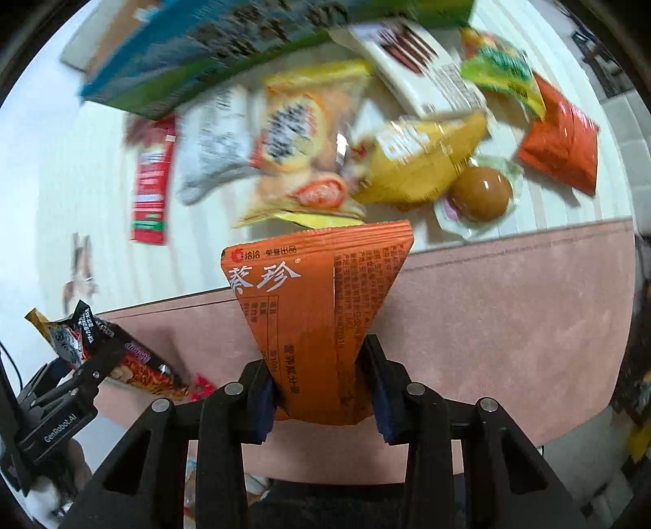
camera to pixel <309, 312> longer than camera to pixel <238, 224>? no
Could you estimate how much farther pixel <357, 86> is from the camera than pixel <283, 295>? [mm] 85 mm, approximately.
Camera distance of pixel <188, 350>? [mm] Pixel <188, 350> sits about 248 mm away.
Say how far pixel <188, 350> is from pixel <283, 295>. [mm] About 233 mm, straight-line.
How far into the scene is pixel <260, 158>, counting from the camera? [mm] Somewhere near 196 mm.
Does the gap between the lens and pixel <419, 344> exceed 80 mm? yes
Measure pixel <419, 344> to pixel <309, 312>, straight line. [mm] Just about 141 mm.
